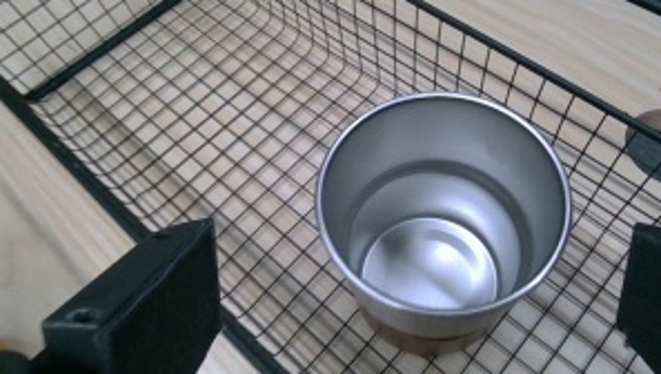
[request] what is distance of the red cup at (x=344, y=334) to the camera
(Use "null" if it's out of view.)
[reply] null
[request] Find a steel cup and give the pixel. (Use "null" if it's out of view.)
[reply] (x=444, y=228)
